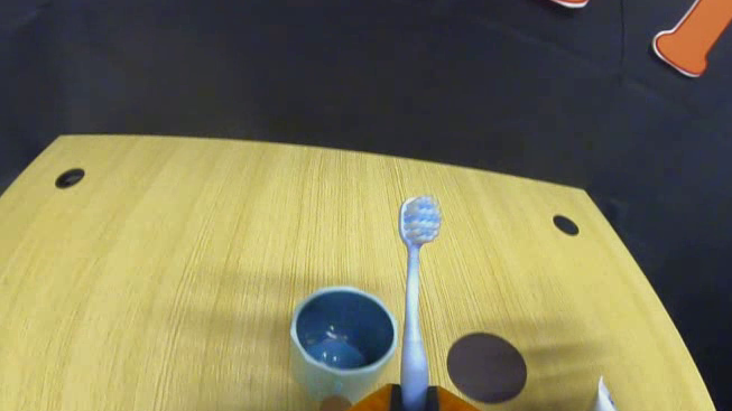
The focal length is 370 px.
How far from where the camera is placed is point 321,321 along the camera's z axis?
29.3cm

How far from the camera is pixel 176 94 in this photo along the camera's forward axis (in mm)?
498

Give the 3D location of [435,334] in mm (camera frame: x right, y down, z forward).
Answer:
(72, 155, 352)

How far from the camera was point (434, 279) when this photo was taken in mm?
417

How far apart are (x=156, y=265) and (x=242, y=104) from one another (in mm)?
307

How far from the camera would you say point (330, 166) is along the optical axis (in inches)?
22.64

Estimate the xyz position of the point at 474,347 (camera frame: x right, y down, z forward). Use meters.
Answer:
(0.114, 0.172, 0.341)

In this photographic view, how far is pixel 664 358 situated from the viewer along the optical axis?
33.5cm

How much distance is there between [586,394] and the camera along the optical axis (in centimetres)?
29.5

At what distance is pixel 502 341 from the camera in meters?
0.352

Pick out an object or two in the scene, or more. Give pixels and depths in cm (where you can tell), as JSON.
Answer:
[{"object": "empty cup", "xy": [342, 344], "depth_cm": 30.5}, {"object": "coaster", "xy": [487, 366], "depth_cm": 32.2}, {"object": "toothbrush", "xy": [416, 298]}]

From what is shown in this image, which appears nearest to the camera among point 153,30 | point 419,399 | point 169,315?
point 419,399

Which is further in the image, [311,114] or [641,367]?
[311,114]

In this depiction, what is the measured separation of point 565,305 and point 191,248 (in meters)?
0.487

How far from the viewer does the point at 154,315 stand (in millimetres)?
311

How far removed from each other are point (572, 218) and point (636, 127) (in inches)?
9.86

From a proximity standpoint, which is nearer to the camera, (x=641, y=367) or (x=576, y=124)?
(x=641, y=367)

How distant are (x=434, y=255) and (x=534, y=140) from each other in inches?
12.40
